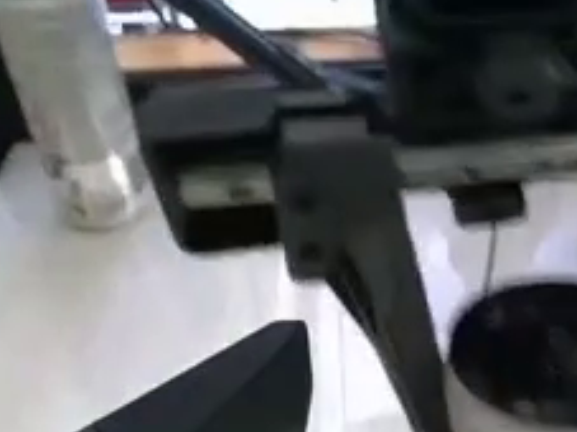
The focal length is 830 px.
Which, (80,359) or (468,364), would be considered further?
(80,359)

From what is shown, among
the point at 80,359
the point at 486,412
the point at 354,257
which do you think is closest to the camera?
the point at 486,412

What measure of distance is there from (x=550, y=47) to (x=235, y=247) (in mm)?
106

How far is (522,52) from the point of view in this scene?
0.678ft

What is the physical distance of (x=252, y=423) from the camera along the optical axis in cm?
8.8

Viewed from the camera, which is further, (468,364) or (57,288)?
(57,288)

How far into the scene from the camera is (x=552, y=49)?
0.21m

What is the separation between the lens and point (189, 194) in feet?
0.74

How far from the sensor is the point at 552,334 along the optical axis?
18.4cm

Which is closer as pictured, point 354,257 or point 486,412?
point 486,412

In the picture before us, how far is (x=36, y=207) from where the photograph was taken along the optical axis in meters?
0.59

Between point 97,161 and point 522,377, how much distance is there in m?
0.39

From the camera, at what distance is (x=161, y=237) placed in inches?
21.62

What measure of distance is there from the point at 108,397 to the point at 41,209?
0.18m

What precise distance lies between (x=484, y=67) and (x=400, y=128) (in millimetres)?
27

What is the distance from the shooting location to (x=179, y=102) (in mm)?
212

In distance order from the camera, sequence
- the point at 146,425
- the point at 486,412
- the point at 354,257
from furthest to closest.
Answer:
the point at 354,257 → the point at 486,412 → the point at 146,425

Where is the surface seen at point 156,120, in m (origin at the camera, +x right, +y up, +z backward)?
(-0.030, 0.023, -0.208)

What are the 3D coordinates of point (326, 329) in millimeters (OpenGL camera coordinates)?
(23, -63, -465)

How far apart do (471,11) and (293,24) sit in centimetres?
58.5

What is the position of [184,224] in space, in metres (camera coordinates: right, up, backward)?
(-0.027, -0.002, -0.237)

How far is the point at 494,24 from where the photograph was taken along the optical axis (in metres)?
0.21
